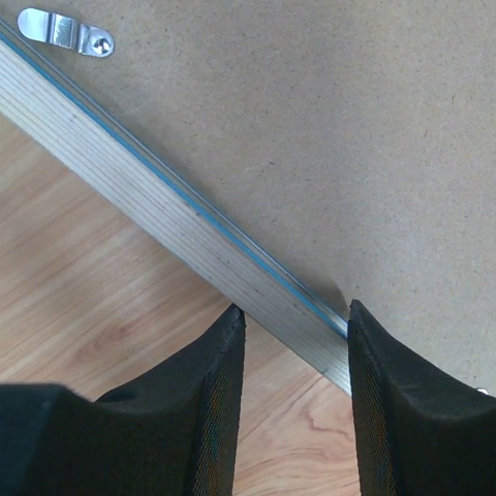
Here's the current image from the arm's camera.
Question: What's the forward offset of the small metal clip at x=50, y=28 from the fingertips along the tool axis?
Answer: about 36 mm

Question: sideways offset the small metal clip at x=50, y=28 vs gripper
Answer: 66 mm left

